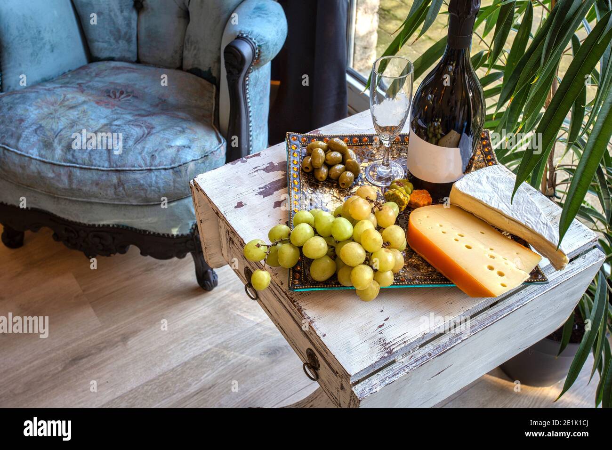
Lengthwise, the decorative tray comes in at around 344 mm.
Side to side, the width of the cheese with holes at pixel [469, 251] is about 75 mm.
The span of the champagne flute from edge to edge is 45 mm.
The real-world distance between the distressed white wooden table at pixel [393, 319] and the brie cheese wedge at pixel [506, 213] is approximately 178 mm.
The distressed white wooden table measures 382 mm across.
